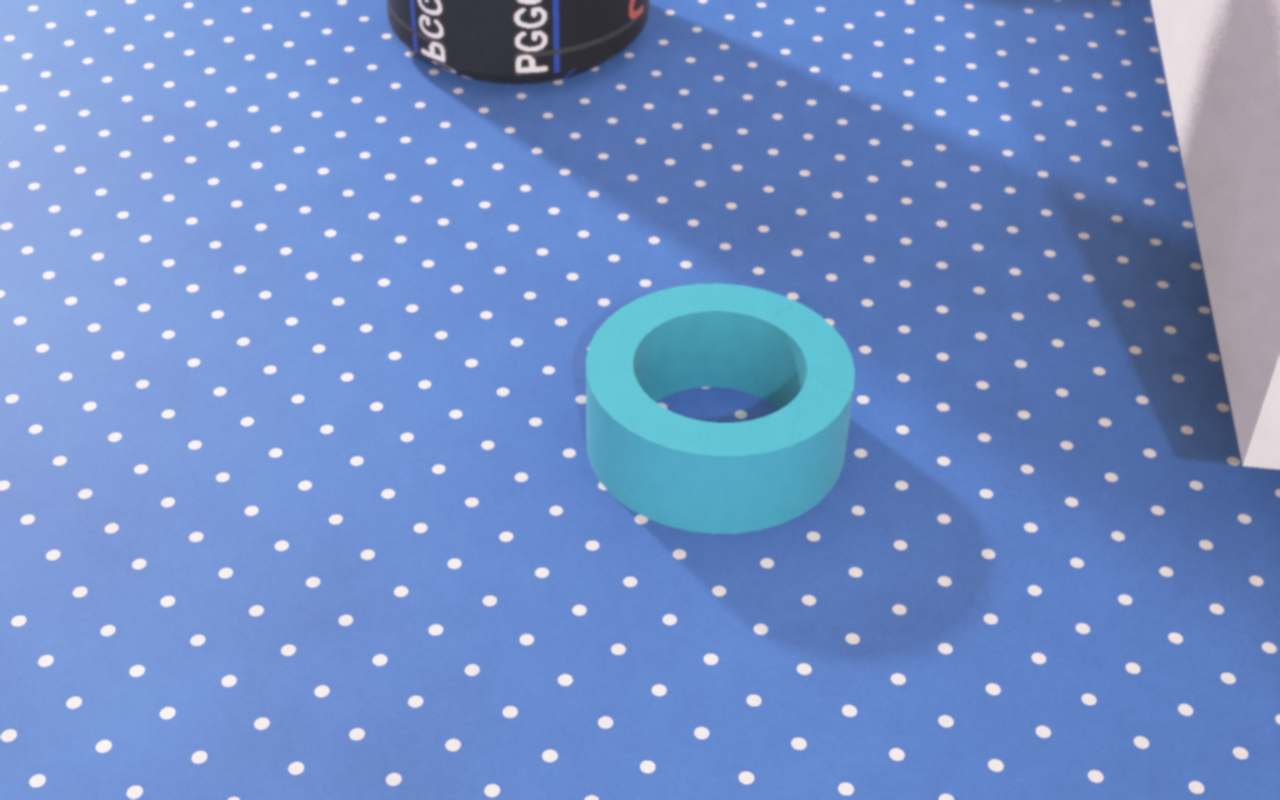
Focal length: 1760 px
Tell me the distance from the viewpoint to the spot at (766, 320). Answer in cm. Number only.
33.2

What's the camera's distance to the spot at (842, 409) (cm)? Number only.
31.3

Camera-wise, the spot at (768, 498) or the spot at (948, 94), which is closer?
spot at (768, 498)

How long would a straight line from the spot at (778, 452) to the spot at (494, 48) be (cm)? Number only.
15.8

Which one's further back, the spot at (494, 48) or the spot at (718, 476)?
spot at (494, 48)

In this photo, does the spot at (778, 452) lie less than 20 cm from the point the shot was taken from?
no

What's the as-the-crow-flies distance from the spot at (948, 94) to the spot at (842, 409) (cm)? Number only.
14.6

